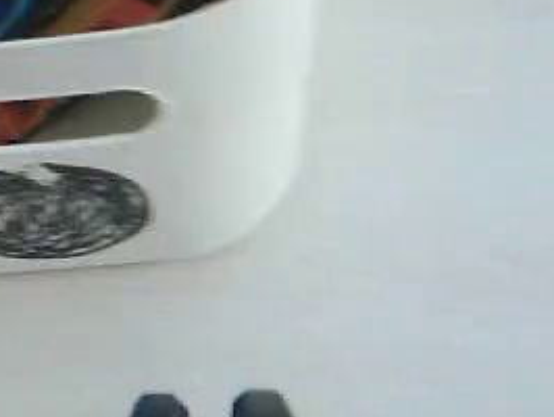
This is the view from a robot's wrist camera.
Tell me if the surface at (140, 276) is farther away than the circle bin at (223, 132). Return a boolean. true
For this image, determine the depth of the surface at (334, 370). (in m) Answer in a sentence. From the lens, the surface at (334, 370) is about 0.356 m away.
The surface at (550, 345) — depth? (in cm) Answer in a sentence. The surface at (550, 345) appears at a camera distance of 35.8 cm.
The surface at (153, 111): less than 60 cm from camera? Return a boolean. true
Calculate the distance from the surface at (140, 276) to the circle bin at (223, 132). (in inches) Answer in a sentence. The circle bin at (223, 132) lies at a distance from the surface at (140, 276) of about 3.6 in.
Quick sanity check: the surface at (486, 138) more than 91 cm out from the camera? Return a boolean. false
